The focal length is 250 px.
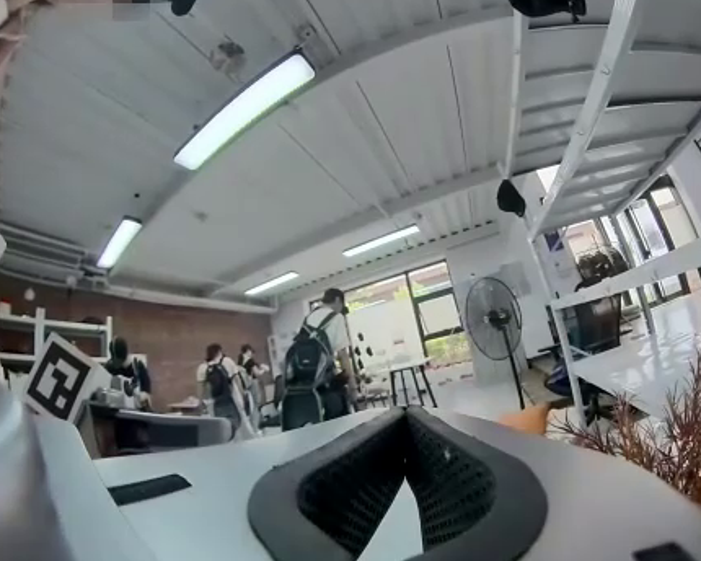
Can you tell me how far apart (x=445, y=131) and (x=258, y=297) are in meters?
4.991

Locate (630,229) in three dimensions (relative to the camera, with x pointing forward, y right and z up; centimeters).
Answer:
(285.3, 529.2, 108.4)

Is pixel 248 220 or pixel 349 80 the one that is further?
pixel 248 220

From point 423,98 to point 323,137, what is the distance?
95.6 cm

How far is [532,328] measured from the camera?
3395 millimetres

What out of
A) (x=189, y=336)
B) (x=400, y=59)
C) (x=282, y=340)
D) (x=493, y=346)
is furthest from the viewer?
(x=282, y=340)

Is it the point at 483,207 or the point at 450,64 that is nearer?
the point at 450,64

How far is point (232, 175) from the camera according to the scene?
2414mm

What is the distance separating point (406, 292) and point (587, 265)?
346.9cm

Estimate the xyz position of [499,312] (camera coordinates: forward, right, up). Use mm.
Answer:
(1963, 1345, -290)

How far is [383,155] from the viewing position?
2.457 m

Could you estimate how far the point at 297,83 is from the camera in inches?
50.67

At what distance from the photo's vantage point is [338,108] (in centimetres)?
186.6

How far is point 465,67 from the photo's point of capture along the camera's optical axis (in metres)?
1.478

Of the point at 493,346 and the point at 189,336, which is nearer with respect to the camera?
the point at 493,346

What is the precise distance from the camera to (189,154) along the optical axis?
162.0 centimetres

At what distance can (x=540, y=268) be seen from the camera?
1.146 m

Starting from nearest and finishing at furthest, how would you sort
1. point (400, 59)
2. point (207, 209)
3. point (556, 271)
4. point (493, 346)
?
point (400, 59), point (493, 346), point (207, 209), point (556, 271)

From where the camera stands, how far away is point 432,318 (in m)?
4.540

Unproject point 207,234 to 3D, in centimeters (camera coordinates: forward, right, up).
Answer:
(332.2, -200.4, 64.2)

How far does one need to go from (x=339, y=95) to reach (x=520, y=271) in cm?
398.3

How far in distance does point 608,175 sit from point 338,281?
500.0cm

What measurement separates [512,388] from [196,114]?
4754 mm
